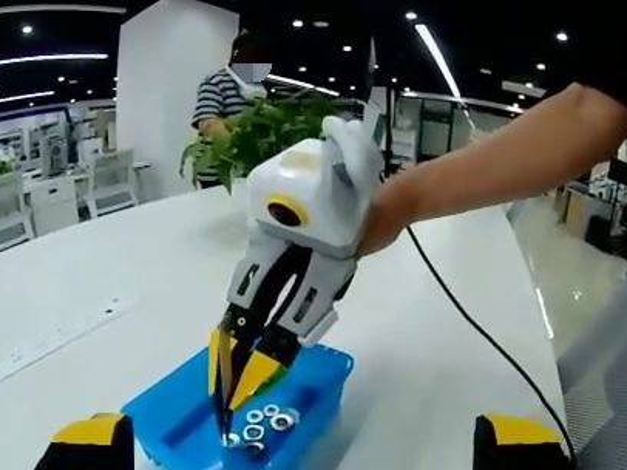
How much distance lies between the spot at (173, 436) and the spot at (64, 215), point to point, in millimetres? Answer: 2490 mm
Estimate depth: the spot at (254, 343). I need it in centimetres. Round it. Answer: 23 cm
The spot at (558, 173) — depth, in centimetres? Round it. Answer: 22 cm
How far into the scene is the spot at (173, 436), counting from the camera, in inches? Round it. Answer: 8 in
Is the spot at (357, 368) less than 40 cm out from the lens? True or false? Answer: true
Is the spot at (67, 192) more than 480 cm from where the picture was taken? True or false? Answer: false
